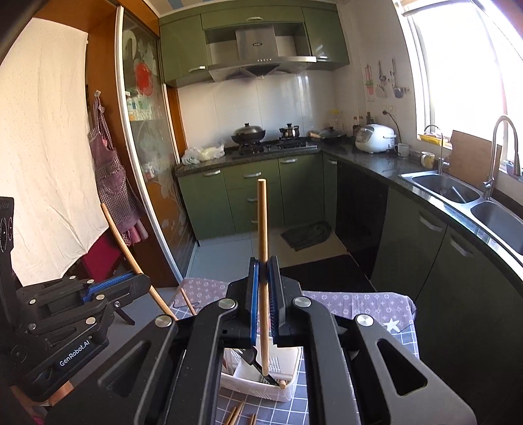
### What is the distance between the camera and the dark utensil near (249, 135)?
167.3 cm

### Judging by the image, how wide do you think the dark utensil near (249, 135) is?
18.0 cm

